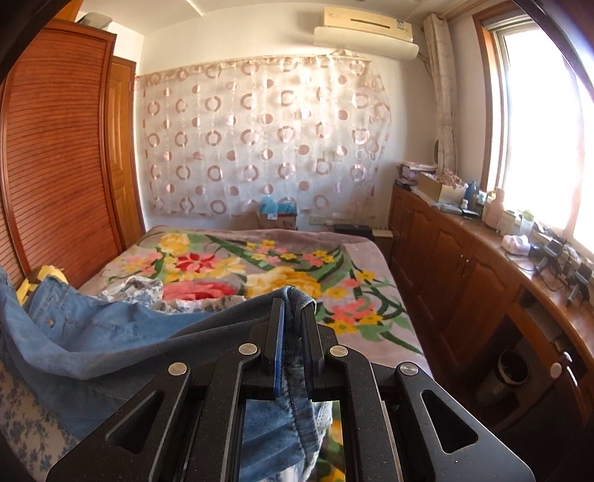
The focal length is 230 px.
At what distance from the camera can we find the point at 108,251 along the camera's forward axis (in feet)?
3.433

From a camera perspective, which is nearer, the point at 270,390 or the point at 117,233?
the point at 270,390

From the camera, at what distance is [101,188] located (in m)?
0.939

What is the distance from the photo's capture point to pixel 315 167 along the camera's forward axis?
1.830 m

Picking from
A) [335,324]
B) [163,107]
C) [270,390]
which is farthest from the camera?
[163,107]

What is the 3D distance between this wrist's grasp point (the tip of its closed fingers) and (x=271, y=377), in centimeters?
6.3

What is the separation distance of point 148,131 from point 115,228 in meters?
1.156

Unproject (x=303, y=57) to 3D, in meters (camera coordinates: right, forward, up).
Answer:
(0.108, 1.404, 1.544)

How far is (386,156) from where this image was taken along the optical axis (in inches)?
68.33

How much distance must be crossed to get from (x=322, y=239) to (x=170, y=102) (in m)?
1.793

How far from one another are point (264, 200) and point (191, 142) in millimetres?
862

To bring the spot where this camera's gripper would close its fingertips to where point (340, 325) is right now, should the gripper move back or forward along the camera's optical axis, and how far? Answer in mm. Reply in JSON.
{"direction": "forward", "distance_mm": 593}

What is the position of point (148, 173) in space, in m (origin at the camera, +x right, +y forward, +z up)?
(-1.385, 1.848, 0.709)

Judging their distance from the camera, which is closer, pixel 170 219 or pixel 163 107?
pixel 163 107

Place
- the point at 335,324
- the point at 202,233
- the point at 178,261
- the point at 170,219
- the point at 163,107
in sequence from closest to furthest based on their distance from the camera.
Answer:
the point at 335,324 → the point at 178,261 → the point at 202,233 → the point at 163,107 → the point at 170,219

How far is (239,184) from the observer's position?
1.908m

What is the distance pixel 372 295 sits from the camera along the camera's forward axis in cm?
86.8

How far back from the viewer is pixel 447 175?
130.4 centimetres

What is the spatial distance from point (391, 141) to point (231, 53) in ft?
5.238

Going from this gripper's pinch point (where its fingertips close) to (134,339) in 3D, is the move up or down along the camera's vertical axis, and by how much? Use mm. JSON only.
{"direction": "down", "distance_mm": 112}

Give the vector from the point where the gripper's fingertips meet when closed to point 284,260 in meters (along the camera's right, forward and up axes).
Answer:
(-0.031, 0.982, -0.035)

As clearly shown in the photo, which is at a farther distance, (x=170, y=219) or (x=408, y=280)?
(x=170, y=219)

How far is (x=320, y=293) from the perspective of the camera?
0.889 metres

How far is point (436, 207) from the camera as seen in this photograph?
1214 millimetres

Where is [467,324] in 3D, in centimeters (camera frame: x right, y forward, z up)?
(88.7, 84.0, -39.3)

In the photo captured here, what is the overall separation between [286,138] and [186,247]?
1.185 metres

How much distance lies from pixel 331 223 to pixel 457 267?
118.1cm
